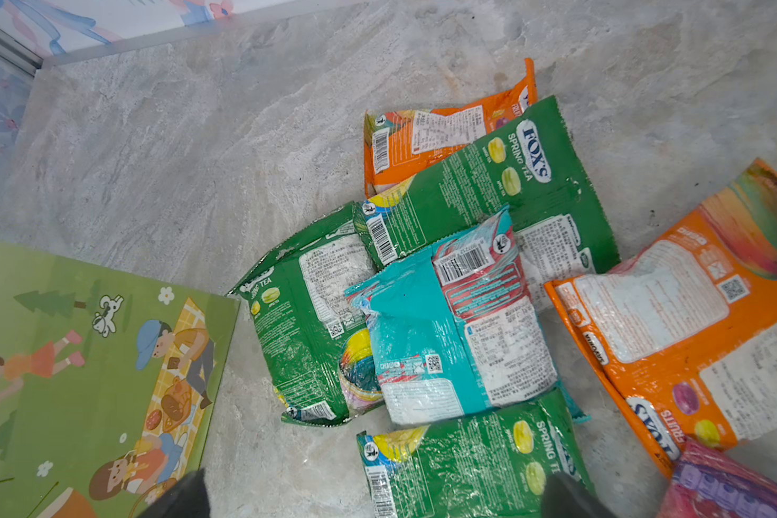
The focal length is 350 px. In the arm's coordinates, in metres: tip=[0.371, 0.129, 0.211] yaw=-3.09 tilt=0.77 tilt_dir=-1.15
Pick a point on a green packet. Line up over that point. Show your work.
Green packet: at (468, 467)
Spot straight below the gripper: (448, 425)
Gap right in the image ~ 0.011 m
Gap up in the image ~ -0.025 m
Image right, in the arm's axes = (cos(yaw), sin(yaw)) = (cos(-3.09), sin(-3.09)) = (-0.999, -0.052)
Image up, in the arm's axes = (-sin(yaw), cos(yaw)) = (0.052, -0.999)
Move = gap right * image right + gap up * image up = 0.011 * (-0.999, -0.052) + (-0.025) * (0.052, -0.999) = (-0.012, 0.024) m
New position = tip + move = (0.371, 0.129) + (-0.012, 0.024) = (0.359, 0.153) m
Distance to move = sqrt((-0.012)**2 + 0.024**2) = 0.027 m
Lined up before moving (within 0.02 m)? 0.027 >= 0.02, so no
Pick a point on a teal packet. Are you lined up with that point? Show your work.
Teal packet: at (449, 325)
Spot straight below the gripper: (448, 425)
Gap right in the image ~ 0.007 m
Gap up in the image ~ 0.060 m
Image right, in the arm's axes = (cos(yaw), sin(yaw)) = (cos(-3.09), sin(-3.09)) = (-0.999, -0.052)
Image up, in the arm's axes = (-sin(yaw), cos(yaw)) = (0.052, -0.999)
Move = gap right * image right + gap up * image up = 0.007 * (-0.999, -0.052) + 0.060 * (0.052, -0.999) = (-0.004, -0.060) m
New position = tip + move = (0.371, 0.129) + (-0.004, -0.060) = (0.367, 0.069) m
Distance to move = sqrt((-0.004)**2 + (-0.060)**2) = 0.060 m
Lined up (within 0.02 m)? 0.060 >= 0.02, so no
